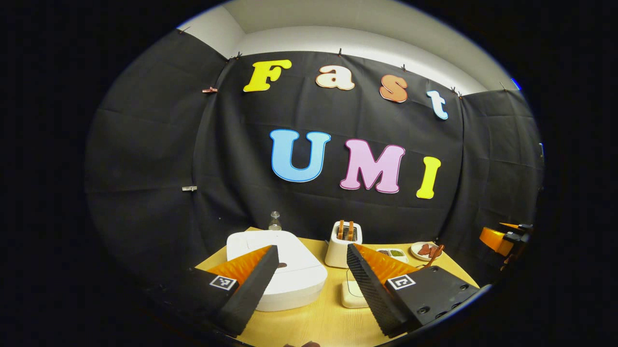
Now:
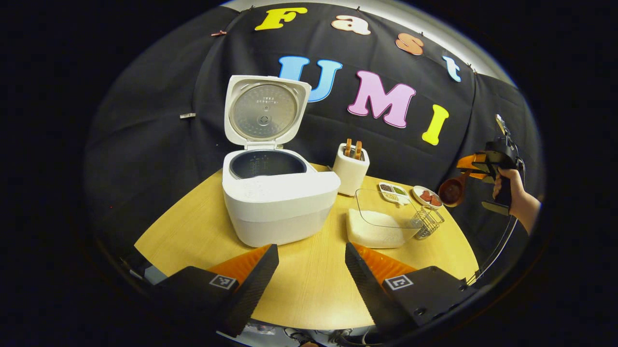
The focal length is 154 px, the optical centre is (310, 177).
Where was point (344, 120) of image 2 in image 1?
[337, 196]
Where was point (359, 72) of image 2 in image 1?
[347, 142]
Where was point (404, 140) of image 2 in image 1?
[399, 204]
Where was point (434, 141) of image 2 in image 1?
[429, 195]
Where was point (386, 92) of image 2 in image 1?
[376, 159]
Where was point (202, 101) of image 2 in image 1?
[202, 174]
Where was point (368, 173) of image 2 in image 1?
[364, 243]
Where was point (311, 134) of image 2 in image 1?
[308, 213]
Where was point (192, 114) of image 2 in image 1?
[193, 188]
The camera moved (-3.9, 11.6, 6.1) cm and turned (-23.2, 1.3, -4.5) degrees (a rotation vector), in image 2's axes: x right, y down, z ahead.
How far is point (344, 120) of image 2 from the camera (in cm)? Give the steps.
Same point in image 1: (337, 196)
Lens distortion: too large to triangulate
Estimated depth ≈ 68.4 cm
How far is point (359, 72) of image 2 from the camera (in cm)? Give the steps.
Same point in image 1: (347, 142)
Lens distortion: too large to triangulate
Estimated depth ≈ 55.9 cm
